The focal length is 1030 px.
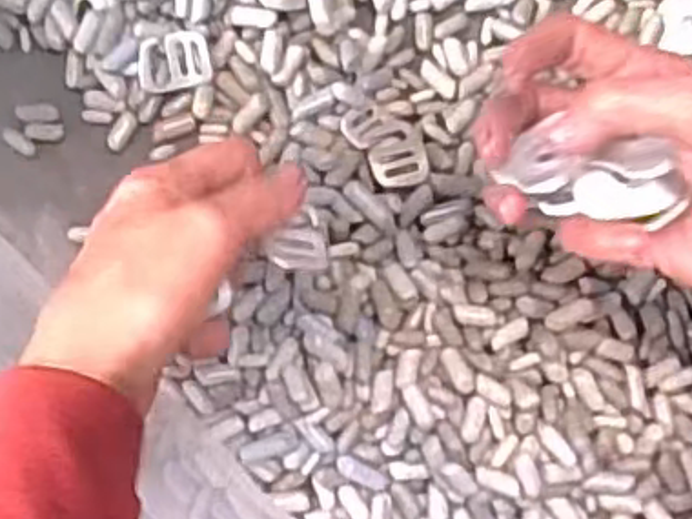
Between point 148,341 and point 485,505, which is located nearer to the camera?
point 148,341

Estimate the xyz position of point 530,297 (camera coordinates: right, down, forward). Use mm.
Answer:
(78, 16, 443)

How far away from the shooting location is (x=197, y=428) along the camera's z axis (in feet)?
1.467

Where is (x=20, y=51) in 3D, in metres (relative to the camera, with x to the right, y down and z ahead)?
(-0.150, -0.096, 0.464)

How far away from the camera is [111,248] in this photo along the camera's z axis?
32.8cm

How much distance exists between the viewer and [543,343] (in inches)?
17.42

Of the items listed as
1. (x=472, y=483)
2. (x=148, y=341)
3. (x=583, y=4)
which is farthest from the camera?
(x=583, y=4)

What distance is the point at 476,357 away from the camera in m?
0.437

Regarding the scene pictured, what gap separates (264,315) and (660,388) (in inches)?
6.67

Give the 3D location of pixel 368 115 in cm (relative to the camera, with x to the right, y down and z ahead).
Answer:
(1.0, -6.5, 46.8)

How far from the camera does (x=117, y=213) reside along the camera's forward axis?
1.114 ft

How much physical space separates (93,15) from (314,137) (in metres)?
0.113

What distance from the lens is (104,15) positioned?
448 millimetres

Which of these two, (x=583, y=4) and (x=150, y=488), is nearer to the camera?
(x=150, y=488)

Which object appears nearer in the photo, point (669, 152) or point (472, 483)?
point (669, 152)

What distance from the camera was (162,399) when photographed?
0.447m

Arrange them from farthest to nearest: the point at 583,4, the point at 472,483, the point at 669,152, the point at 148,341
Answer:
1. the point at 583,4
2. the point at 472,483
3. the point at 669,152
4. the point at 148,341

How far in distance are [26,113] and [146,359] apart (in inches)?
7.59

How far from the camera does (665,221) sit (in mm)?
368

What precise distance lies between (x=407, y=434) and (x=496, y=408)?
39 mm

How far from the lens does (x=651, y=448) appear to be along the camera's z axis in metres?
0.443

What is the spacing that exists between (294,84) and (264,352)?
12.0 cm

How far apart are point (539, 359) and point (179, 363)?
153mm
